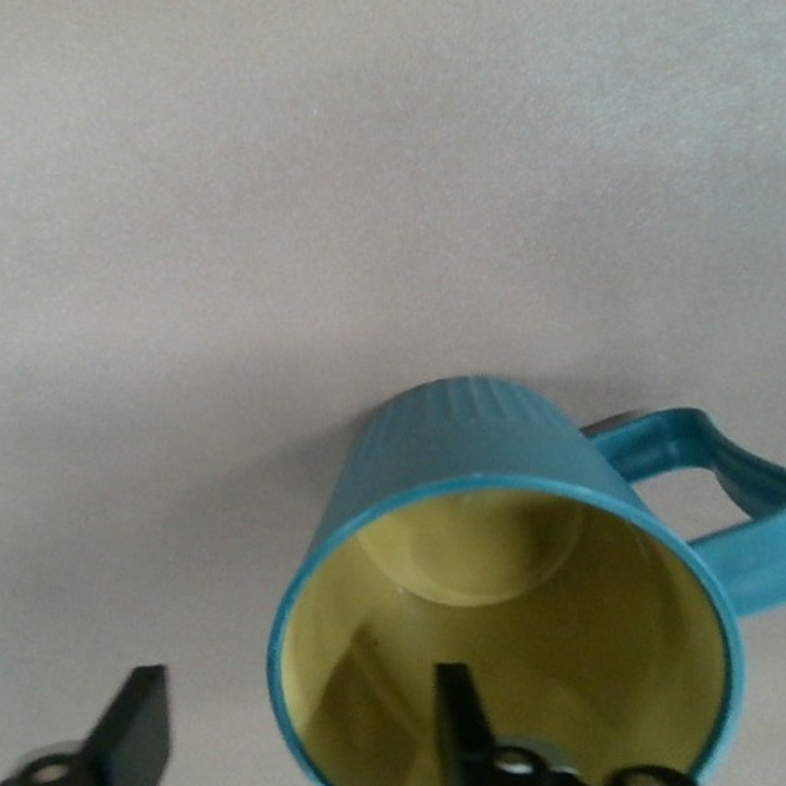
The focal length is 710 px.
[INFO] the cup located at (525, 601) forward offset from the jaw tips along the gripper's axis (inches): 1.5
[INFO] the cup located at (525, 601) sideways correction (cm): 6.2 right
